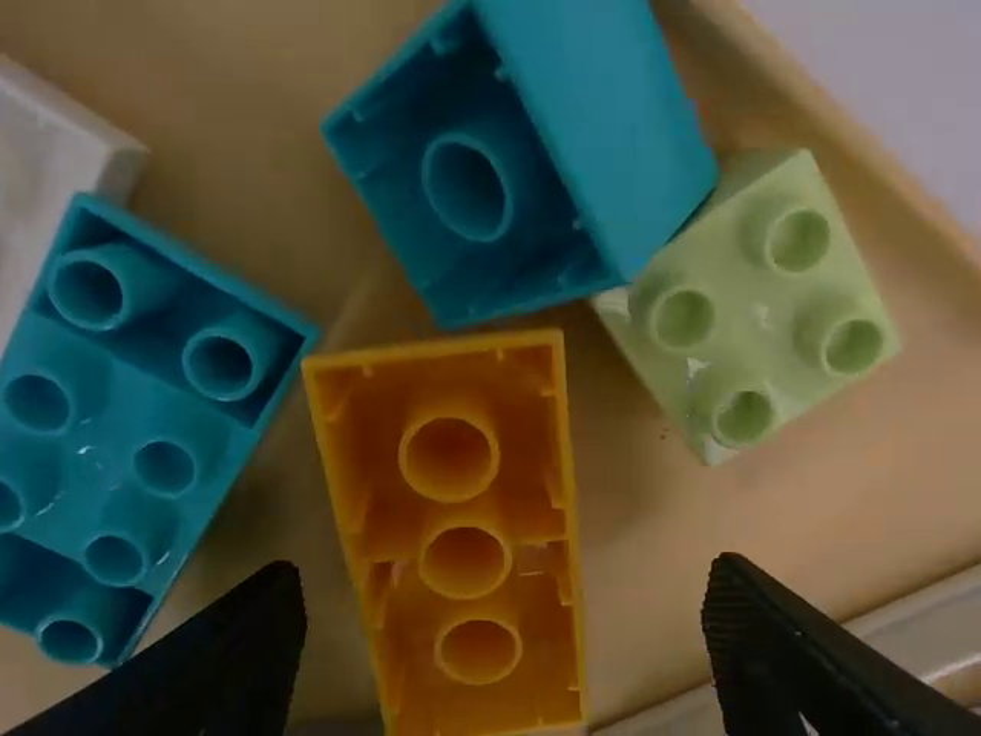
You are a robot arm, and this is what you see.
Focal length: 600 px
- Suppose the picture is drawn on a screen starting at its top row. Which shows up first, the blue block @ column 613, row 123 or the pale green block @ column 765, row 313?
- the blue block
- If the photo is rotated 90 degrees clockwise, which ends up farther left: the orange block @ column 537, row 673 or the pale green block @ column 765, row 313?
- the orange block
- With a gradient filter shading the upper part of the frame, which of the orange block @ column 537, row 673 or the blue block @ column 613, row 123 receives heavier shading?
- the blue block
- In a depth map from this camera where larger values mean farther, would the orange block @ column 537, row 673 have a larger value than the blue block @ column 613, row 123?
- yes
- An arm moving in from the image's left side grabs the first object it reaches horizontally. Which is it, the blue block @ column 613, row 123 or the pale green block @ column 765, row 313?
- the blue block
- Which sits closer to the frame's left border: the pale green block @ column 765, row 313 or the blue block @ column 613, row 123?
- the blue block
